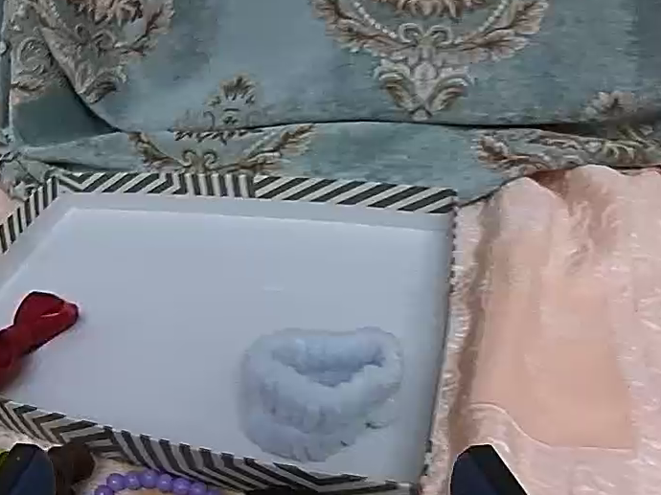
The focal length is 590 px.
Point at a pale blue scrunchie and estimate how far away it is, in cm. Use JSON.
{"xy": [326, 390], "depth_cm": 25.7}
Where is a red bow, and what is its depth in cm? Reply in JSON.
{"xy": [5, 347], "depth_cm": 34.7}
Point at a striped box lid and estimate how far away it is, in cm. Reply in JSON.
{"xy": [144, 442], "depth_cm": 26.7}
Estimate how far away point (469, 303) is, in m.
0.33
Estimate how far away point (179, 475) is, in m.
0.28
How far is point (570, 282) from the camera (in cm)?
33.9
